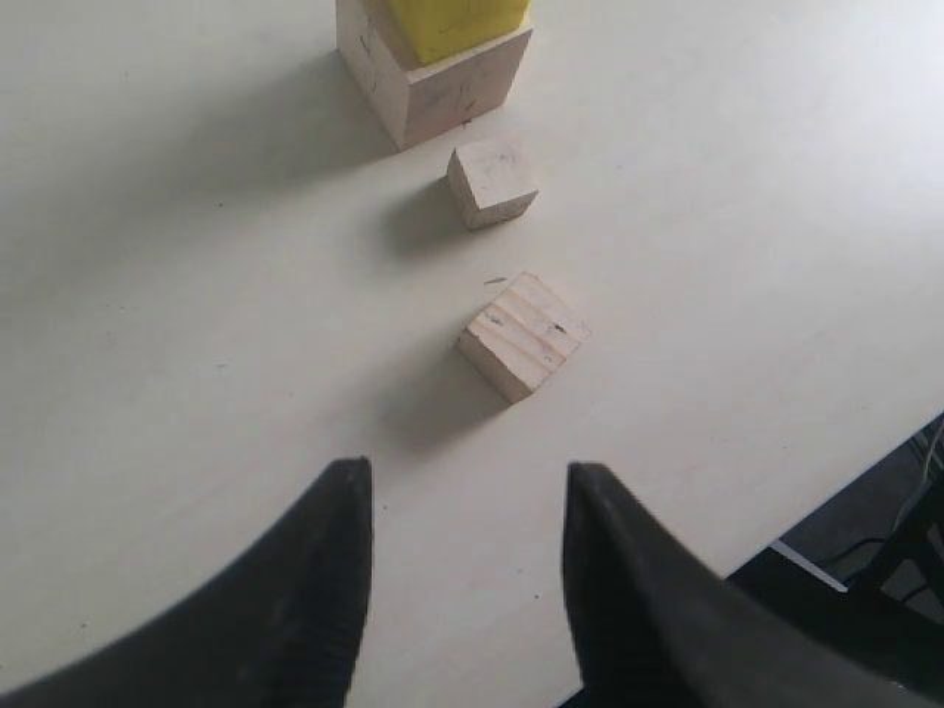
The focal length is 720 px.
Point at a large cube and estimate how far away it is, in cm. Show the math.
Pixel: (421, 102)
Edges: (350, 67), (506, 94)
Size in pixels = √((506 - 350)² + (94 - 67)²) = 158 px
Physical size ≈ 9.6 cm
Distance = focal length × physical size / size in pixels = 720 × 9.6 / 158 = 43.7 cm
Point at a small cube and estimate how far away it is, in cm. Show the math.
Pixel: (525, 332)
Edges: (485, 375), (560, 300)
Size in pixels = √((560 - 485)² + (375 - 300)²) = 106 px
Physical size ≈ 6.0 cm
Distance = focal length × physical size / size in pixels = 720 × 6.0 / 106 = 40.8 cm
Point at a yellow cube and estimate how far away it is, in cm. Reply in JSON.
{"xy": [444, 28], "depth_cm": 35.7}
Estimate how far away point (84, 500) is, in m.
0.38
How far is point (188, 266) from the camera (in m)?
0.41
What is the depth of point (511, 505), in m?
0.41
